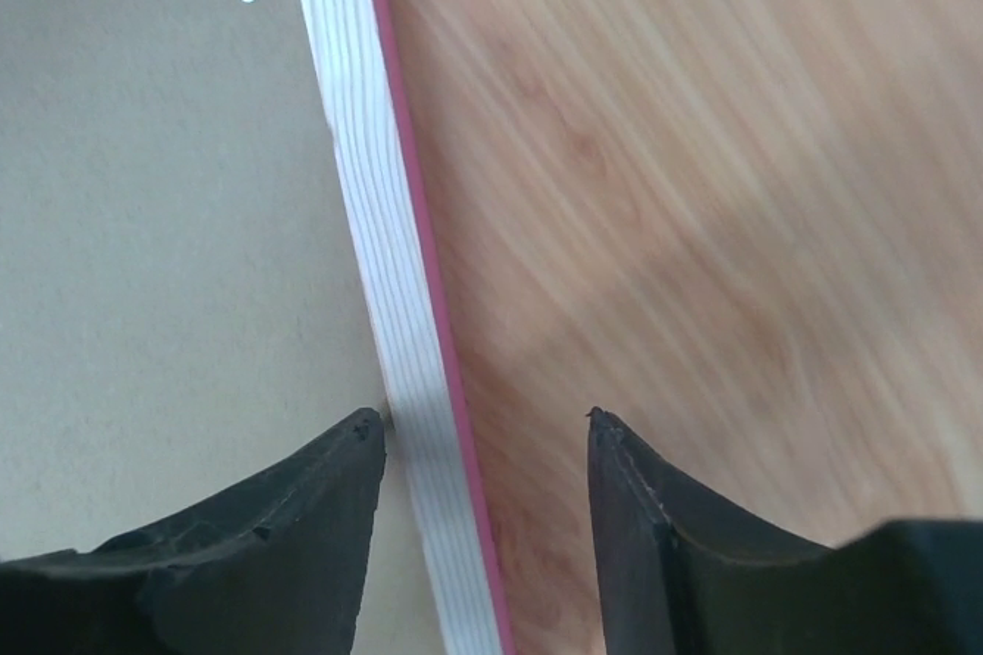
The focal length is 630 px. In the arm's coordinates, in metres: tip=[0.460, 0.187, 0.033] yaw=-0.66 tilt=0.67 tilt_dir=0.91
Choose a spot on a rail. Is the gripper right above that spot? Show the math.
Rail: at (400, 339)
Where the gripper would land: (480, 408)
Error right in the picture ≈ -0.019 m
Error up in the picture ≈ 0.019 m
Picture right, in the arm's axes = (cos(yaw), sin(yaw)) = (cos(-0.66), sin(-0.66)) = (0.790, -0.613)
Picture up, in the arm's axes = (-sin(yaw), cos(yaw)) = (0.613, 0.790)
Move = error right · picture right + error up · picture up = -0.019 · (0.790, -0.613) + 0.019 · (0.613, 0.790) = (-0.003, 0.027) m
Target = tip + move = (0.460, 0.187) + (-0.003, 0.027) = (0.457, 0.214) m
Length of the move = √((-0.003)² + 0.027²) = 0.027 m
Lined up (within 0.02 m)? 0.027 ≥ 0.02, so no
